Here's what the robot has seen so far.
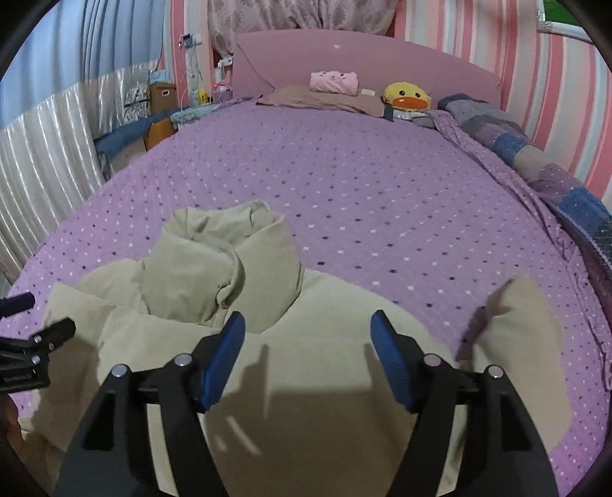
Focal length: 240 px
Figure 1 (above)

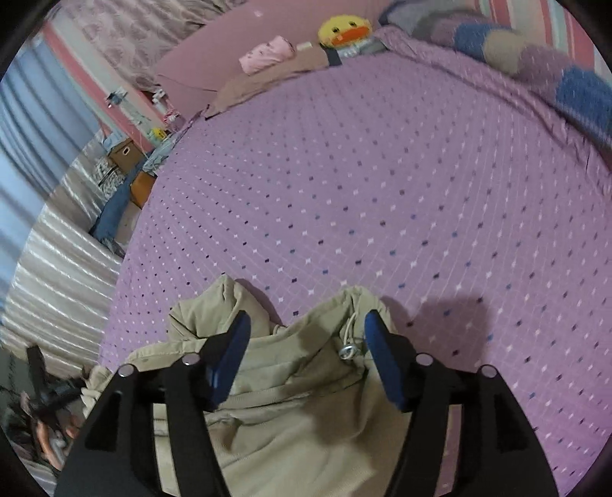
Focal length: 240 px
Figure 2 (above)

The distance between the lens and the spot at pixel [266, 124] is 69.4 cm.
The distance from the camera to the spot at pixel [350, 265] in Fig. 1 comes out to 32.1 cm.
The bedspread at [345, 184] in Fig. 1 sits 48.5 cm from the camera.
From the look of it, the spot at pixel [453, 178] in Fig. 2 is 33.5 cm from the camera.
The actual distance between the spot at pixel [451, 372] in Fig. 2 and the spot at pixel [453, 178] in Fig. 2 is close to 37.5 cm.
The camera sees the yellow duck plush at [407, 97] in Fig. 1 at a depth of 107.8 cm.
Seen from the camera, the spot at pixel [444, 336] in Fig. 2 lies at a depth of 23.7 cm.
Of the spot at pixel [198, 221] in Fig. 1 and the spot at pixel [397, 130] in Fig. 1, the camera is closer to the spot at pixel [198, 221] in Fig. 1.
